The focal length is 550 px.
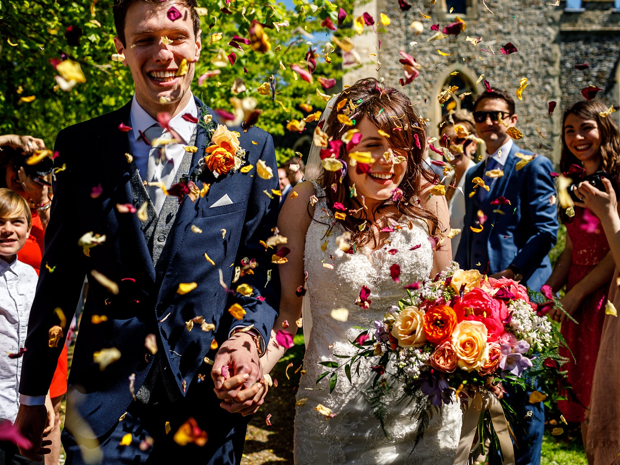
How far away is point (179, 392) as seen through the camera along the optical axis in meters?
2.28

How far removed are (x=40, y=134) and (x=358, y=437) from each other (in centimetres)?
1113

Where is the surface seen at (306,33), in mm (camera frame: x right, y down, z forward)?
(-15, -912, 2506)

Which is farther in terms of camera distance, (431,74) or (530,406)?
(431,74)

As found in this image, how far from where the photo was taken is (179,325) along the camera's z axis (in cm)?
232

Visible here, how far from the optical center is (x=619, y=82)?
19216 mm

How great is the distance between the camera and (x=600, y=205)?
383 centimetres

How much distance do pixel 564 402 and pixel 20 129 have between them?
9401mm

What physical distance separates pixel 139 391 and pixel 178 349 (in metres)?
0.24

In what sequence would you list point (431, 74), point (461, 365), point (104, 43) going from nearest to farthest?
point (461, 365) < point (104, 43) < point (431, 74)

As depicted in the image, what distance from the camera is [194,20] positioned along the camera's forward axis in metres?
2.46

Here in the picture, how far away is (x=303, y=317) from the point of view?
325 centimetres

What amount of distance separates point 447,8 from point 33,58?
16.1m

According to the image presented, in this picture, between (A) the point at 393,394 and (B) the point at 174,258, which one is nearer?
(B) the point at 174,258

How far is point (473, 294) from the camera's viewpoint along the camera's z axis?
238cm

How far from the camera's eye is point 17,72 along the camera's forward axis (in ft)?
23.2

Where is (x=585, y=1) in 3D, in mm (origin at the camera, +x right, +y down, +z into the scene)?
(9607, -8046, 19135)

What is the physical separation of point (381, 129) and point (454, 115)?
3326 millimetres

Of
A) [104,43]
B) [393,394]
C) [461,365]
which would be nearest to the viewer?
[461,365]

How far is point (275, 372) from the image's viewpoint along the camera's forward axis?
8.26 metres

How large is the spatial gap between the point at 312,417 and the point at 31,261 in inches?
96.6

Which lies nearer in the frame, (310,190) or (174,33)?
(174,33)

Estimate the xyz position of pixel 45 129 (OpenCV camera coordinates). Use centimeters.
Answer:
(-582, -228, 1204)
